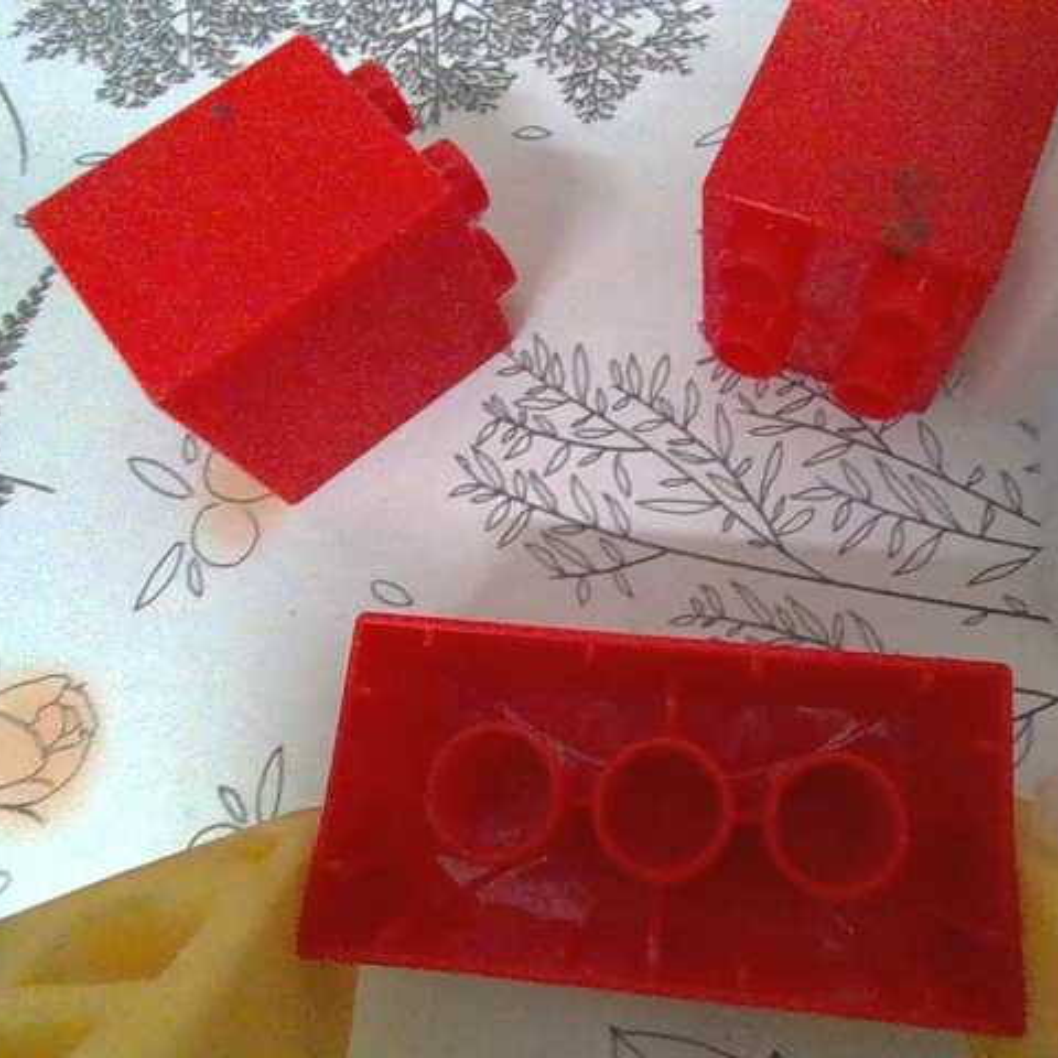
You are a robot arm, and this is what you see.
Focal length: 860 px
(1) Do you know how wide the red lego at pixel <285, 265> is?
(1) 10 mm (2) 17 mm (3) 27 mm (4) 45 mm
Solution: 4
(2) The red lego at pixel <285, 265> — depth?
(1) 10 mm (2) 21 mm (3) 90 mm (4) 43 mm
Solution: 3
